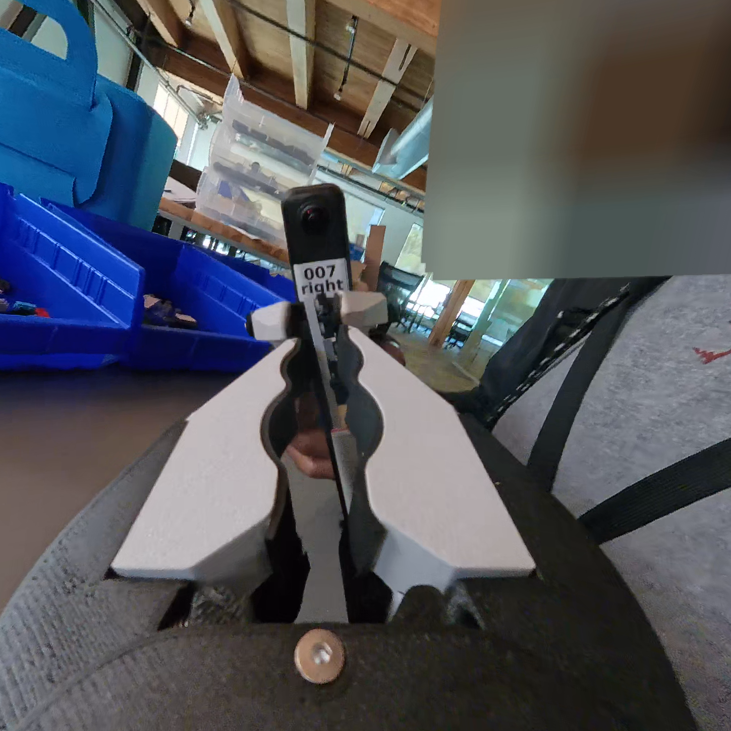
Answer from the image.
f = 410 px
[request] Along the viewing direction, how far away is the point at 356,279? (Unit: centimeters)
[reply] 174.0 cm
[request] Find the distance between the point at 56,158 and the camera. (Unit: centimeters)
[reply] 50.1 cm
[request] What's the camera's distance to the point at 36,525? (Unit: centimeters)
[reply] 18.6 cm
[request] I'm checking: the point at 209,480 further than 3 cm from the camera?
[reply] yes
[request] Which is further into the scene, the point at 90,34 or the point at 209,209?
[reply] the point at 209,209
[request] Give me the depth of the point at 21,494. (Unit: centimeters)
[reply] 19.7 cm
